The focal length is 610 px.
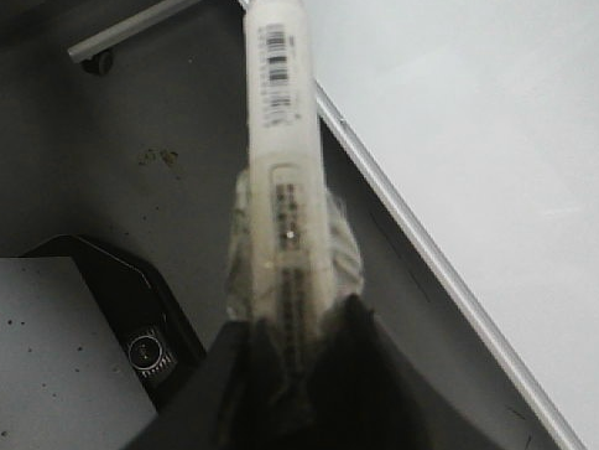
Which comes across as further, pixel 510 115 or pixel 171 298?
pixel 171 298

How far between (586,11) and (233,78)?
3.090ft

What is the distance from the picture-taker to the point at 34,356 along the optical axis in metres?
0.677

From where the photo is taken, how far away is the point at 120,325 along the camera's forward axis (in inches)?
36.95

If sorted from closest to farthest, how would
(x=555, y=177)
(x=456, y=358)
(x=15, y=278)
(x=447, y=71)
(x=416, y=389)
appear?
(x=416, y=389) < (x=555, y=177) < (x=447, y=71) < (x=15, y=278) < (x=456, y=358)

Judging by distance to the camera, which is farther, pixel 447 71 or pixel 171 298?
pixel 171 298

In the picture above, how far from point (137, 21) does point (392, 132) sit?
2.965ft

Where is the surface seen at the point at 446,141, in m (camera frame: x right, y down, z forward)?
(0.102, -0.058, 0.424)

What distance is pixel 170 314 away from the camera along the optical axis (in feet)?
3.444

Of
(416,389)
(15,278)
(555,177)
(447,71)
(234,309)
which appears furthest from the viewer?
(15,278)

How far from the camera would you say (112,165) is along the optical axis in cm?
116.6

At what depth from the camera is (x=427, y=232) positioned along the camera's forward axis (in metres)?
0.462

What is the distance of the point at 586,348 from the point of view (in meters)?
0.395

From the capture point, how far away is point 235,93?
120.8cm

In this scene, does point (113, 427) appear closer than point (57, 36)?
Yes

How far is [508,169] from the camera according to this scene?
0.396m

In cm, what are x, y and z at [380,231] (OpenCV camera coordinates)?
(15.1, 1.1, 114.0)

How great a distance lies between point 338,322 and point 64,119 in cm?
119.3

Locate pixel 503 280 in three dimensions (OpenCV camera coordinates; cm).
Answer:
(14.0, 3.8, 42.4)

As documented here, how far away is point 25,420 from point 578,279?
1.698 ft

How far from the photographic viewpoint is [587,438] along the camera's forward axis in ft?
1.357

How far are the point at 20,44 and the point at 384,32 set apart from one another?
3.417ft

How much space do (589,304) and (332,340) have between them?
0.333 metres
